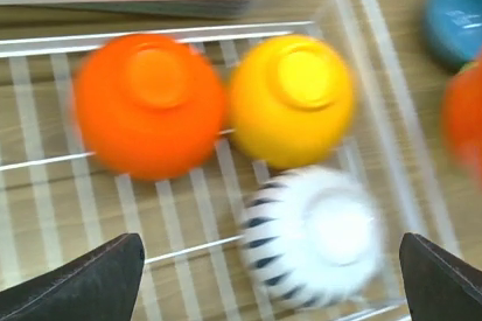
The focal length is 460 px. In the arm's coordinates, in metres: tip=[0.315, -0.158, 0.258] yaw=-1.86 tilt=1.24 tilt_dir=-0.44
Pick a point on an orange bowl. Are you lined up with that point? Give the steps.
Orange bowl: pixel (148, 98)
Where the gripper would land if lowered vertically: (167, 305)
Gap right in the picture ≈ -0.036 m
Gap up in the picture ≈ 0.120 m
Picture right, in the arm's axes = (cos(yaw), sin(yaw)) = (cos(-1.86), sin(-1.86)) = (-0.285, -0.958)
Picture up, in the arm's axes = (-sin(yaw), cos(yaw)) = (0.958, -0.285)
Move = gap right × picture right + gap up × picture up = -0.036 × (-0.285, -0.958) + 0.120 × (0.958, -0.285) = (0.125, 0.000) m
Target = tip + move = (0.315, -0.158) + (0.125, 0.000) = (0.440, -0.158) m
Length of the move = √(0.125² + 0.000²) = 0.125 m
Lined up (within 0.02 m)? 0.125 ≥ 0.02, so no
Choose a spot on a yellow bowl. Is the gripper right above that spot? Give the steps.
Yellow bowl: pixel (291, 86)
Where the gripper would land if lowered vertically: (167, 305)
Gap right in the picture ≈ 0.060 m
Gap up in the picture ≈ 0.146 m
Picture right, in the arm's axes = (cos(yaw), sin(yaw)) = (cos(-1.86), sin(-1.86)) = (-0.285, -0.958)
Picture up, in the arm's axes = (-sin(yaw), cos(yaw)) = (0.958, -0.285)
Move = gap right × picture right + gap up × picture up = 0.060 × (-0.285, -0.958) + 0.146 × (0.958, -0.285) = (0.123, -0.099) m
Target = tip + move = (0.315, -0.158) + (0.123, -0.099) = (0.438, -0.257) m
Length of the move = √(0.123² + (-0.099)²) = 0.158 m
Lined up (within 0.02 m)? 0.158 ≥ 0.02, so no
